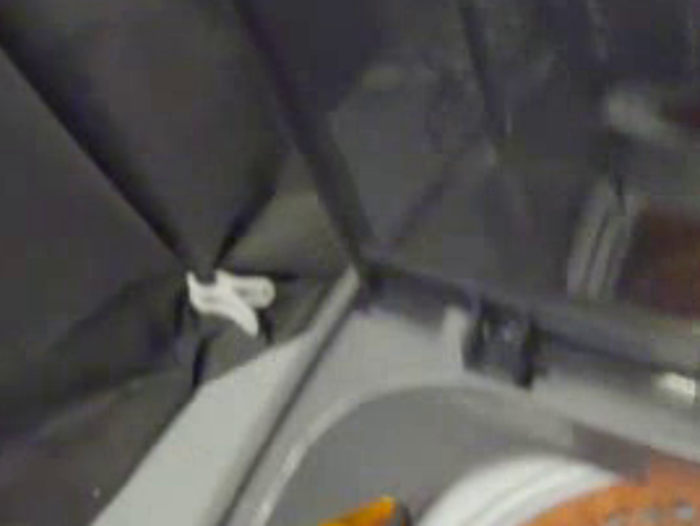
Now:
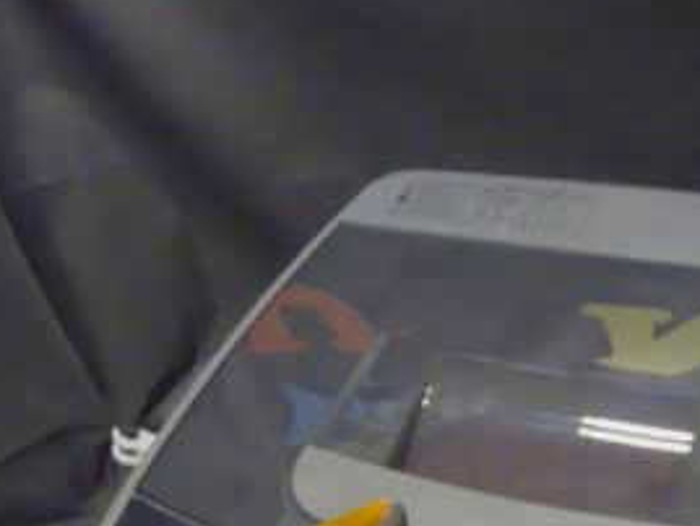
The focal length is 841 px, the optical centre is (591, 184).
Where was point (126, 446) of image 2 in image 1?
[205, 294]
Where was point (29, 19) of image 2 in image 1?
out of view
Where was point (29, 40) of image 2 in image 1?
out of view
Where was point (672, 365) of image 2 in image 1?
out of view
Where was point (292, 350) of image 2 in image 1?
out of view
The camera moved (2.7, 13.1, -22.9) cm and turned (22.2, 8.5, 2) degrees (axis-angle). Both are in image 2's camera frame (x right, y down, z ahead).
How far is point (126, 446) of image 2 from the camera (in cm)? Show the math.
In image 1: (205, 294)
Lens distortion: too large to triangulate
Estimated depth ≈ 109.6 cm
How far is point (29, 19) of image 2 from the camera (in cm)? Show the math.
In image 1: out of view, so can't triangulate
Estimated depth ≈ 83.0 cm
